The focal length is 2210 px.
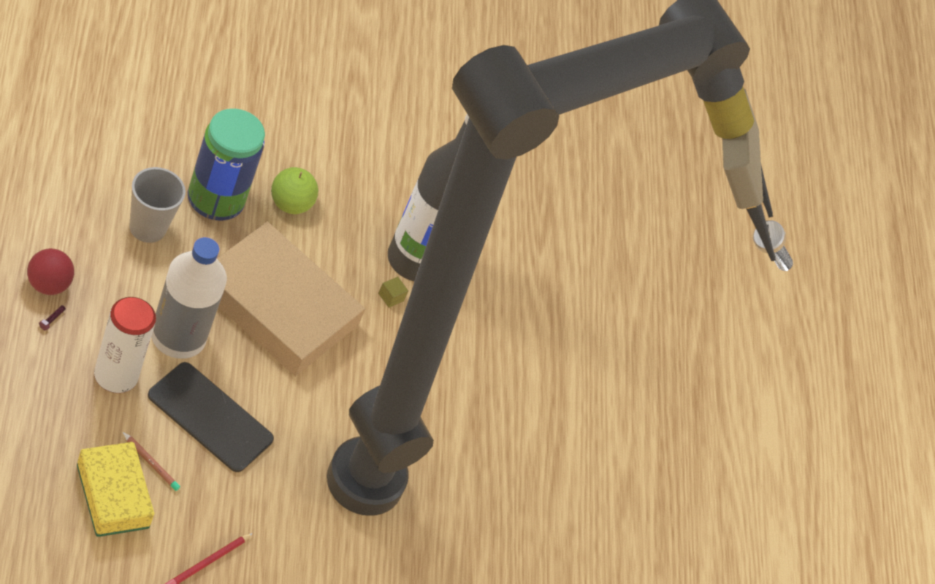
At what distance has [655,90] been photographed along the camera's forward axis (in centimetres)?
317.0

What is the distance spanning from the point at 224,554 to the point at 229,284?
35.9 cm

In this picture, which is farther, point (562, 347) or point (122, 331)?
point (562, 347)

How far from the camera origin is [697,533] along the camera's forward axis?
108.19 inches

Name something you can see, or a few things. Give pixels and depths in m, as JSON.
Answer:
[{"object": "bolt", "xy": [51, 318], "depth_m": 2.651}, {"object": "can", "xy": [125, 344], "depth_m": 2.542}]

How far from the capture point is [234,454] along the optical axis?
261.6 centimetres

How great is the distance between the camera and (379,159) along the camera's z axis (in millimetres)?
2951

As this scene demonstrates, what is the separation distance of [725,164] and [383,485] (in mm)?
555

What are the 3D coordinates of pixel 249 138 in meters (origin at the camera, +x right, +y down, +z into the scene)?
(-0.269, -0.189, 2.719)

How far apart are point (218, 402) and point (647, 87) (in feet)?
2.865

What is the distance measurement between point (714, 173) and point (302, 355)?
2.410 ft

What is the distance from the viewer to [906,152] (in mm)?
3243

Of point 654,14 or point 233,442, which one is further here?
point 654,14

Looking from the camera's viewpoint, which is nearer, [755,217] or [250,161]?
[755,217]

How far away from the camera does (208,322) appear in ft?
8.654

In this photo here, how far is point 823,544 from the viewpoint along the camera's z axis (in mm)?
2793

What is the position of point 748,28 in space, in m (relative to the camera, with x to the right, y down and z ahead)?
(0.420, -0.395, 3.300)

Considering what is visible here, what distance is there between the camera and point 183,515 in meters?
2.559
